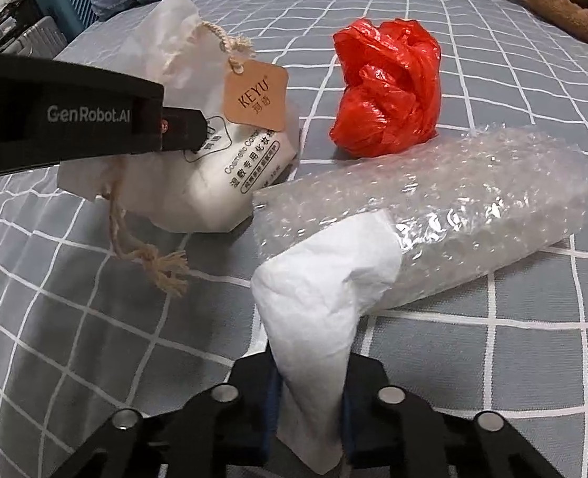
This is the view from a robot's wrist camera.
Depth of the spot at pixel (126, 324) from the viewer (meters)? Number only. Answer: 0.142
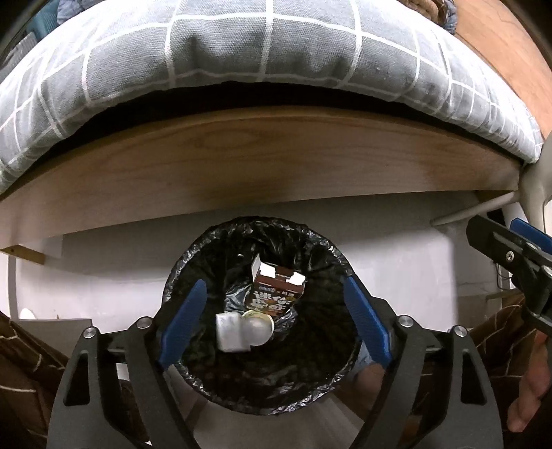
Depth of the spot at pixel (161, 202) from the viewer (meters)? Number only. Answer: 0.235
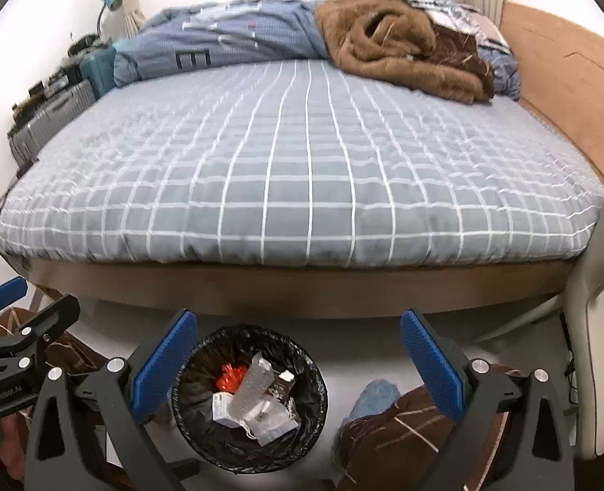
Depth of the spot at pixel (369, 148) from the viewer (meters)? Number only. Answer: 0.343
